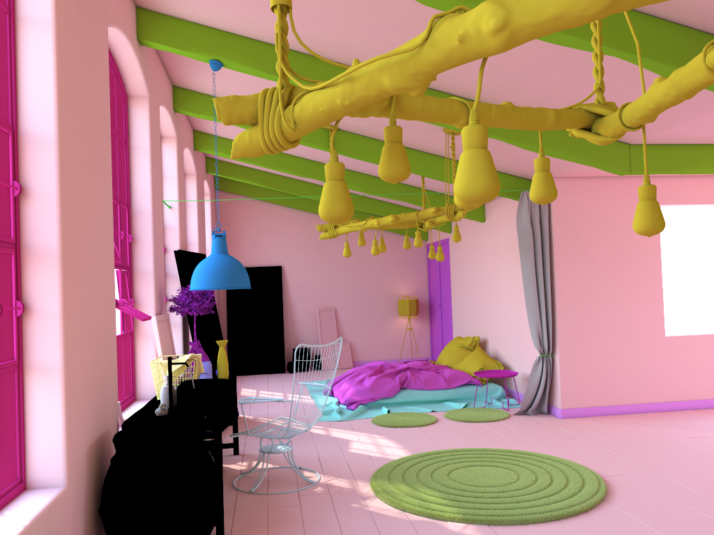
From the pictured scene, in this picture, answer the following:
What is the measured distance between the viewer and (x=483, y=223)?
9933mm

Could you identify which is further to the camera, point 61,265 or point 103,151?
point 103,151

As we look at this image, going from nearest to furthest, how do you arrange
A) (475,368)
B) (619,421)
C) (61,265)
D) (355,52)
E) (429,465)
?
1. (61,265)
2. (355,52)
3. (429,465)
4. (619,421)
5. (475,368)

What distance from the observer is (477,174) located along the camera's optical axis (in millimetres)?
1322

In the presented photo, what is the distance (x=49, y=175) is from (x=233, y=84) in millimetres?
3915

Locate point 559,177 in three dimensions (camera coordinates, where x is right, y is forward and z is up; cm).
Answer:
(248, 756, 118)

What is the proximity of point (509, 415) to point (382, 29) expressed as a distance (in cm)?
499

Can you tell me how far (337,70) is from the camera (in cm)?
548

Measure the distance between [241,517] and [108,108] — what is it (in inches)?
120

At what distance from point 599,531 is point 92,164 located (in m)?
4.00

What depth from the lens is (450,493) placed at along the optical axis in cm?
476

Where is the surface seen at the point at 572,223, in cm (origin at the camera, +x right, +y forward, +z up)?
(263, 756, 63)

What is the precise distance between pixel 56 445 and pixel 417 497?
2.67 metres

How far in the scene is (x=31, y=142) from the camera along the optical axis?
3152mm

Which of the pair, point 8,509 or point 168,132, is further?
point 168,132

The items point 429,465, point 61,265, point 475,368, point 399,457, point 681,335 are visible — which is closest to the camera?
point 61,265

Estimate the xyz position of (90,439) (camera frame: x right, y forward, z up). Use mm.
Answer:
(-1527, 3549, -945)

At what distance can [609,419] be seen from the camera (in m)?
7.35

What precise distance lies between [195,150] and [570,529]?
24.4 feet

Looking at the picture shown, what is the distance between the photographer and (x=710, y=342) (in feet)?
25.5

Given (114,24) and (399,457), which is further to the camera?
(399,457)

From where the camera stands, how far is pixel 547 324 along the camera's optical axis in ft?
25.0

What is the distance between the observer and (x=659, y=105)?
6.09ft
